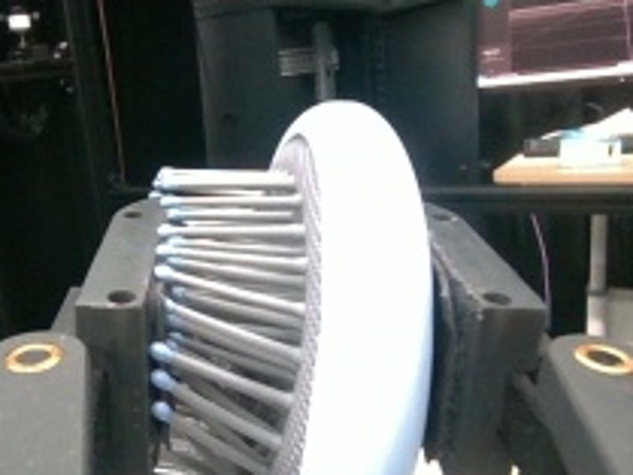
**Question:** Along the viewing direction, how far away is the brush at (331, 358)?
**Answer:** 7.5 cm

**Question:** Say the depth of the surface at (92, 361).
**Answer:** 7.6 cm

**Question:** Give me the range from the camera to the surface at (149, 397).
**Answer:** 8.1 cm

**Question:** the depth at the surface at (107, 152)?
**Answer:** 148.9 cm

**Question:** Of the surface at (261, 207) and the surface at (313, 270), which lies nearer to the camera?
**Answer:** The surface at (313, 270)

